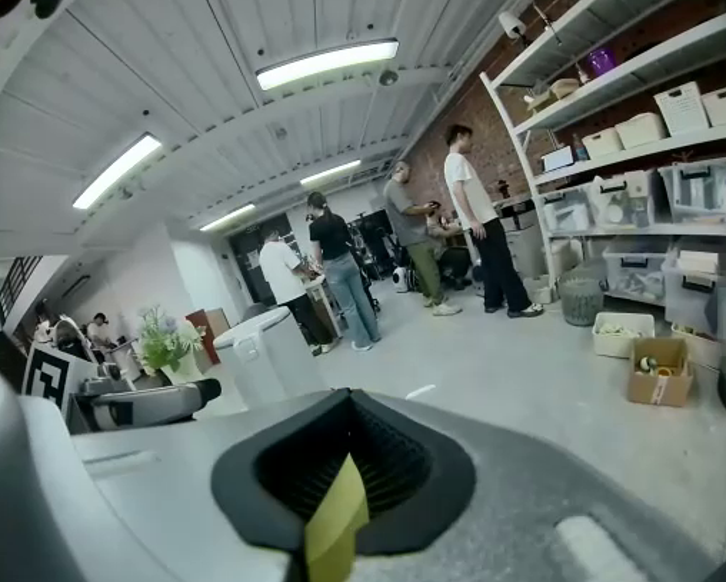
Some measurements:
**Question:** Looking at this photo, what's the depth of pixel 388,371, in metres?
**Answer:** Looks like 1.597 m.

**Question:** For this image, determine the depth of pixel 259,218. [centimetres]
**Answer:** Approximately 442.3 cm.

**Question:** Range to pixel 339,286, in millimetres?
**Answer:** Looks like 2045 mm.

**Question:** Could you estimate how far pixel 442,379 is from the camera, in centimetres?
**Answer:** 127.9 cm or so.

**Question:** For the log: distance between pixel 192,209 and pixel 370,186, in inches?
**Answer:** Approximately 152.8 in.

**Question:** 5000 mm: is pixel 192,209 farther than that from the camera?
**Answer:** no

